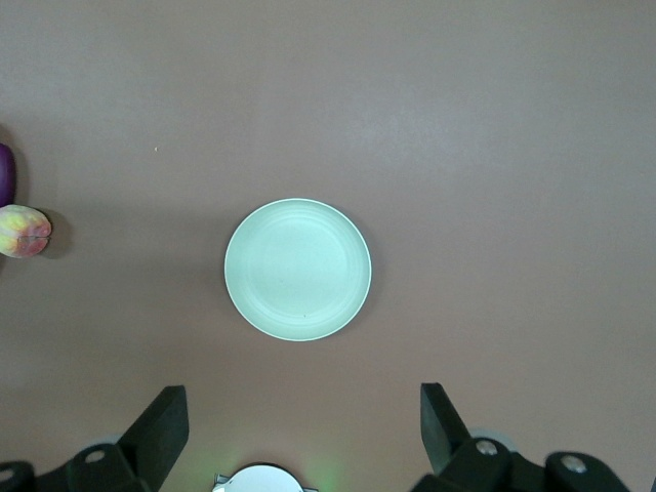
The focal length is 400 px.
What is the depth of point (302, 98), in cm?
58.0
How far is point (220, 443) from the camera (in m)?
0.693
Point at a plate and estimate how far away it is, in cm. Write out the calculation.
Location: (297, 256)
Edges: (224, 269), (370, 269)
Size in the image = 370 - 224 = 146 px
Physical size ≈ 22.2 cm
Distance from the camera = focal length × physical size / size in the image = 400 × 22.2 / 146 = 60.8 cm
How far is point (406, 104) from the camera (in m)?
0.578
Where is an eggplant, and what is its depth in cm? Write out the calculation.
Location: (7, 163)
Edges: (8, 147), (8, 204)
Size in the image = 204 - 147 = 57 px
Physical size ≈ 8.5 cm
Distance from the camera = focal length × physical size / size in the image = 400 × 8.5 / 57 = 59.6 cm
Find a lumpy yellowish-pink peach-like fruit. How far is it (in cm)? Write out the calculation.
Location: (26, 230)
Edges: (25, 206), (25, 257)
Size in the image = 257 - 206 = 51 px
Physical size ≈ 7.7 cm
Distance from the camera = focal length × physical size / size in the image = 400 × 7.7 / 51 = 60.4 cm
